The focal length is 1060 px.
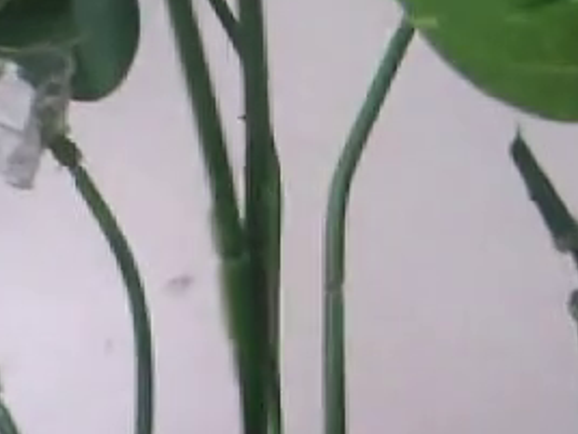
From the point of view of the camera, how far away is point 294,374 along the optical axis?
1.198ft

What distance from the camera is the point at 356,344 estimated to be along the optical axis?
0.368m

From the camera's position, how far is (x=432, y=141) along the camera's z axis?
1.354ft

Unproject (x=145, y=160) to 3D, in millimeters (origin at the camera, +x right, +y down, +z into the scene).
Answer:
(-58, -23, 431)

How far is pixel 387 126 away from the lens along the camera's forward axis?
420 millimetres

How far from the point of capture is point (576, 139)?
1.337 ft

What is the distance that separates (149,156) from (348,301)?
109 mm

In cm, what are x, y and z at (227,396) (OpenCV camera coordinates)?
(-2.2, 6.3, 36.9)

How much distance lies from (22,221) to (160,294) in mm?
70

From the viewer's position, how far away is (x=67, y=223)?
1.374ft

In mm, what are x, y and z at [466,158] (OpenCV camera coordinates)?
(67, -22, 407)

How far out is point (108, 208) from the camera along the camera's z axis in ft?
1.382

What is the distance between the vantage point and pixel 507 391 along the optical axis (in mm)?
353

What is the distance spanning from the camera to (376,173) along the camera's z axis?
0.407 meters

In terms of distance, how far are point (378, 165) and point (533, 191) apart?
58 mm

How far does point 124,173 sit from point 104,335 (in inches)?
2.89

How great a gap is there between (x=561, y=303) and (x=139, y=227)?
0.161 meters

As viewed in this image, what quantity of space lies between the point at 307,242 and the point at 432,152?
0.201 feet
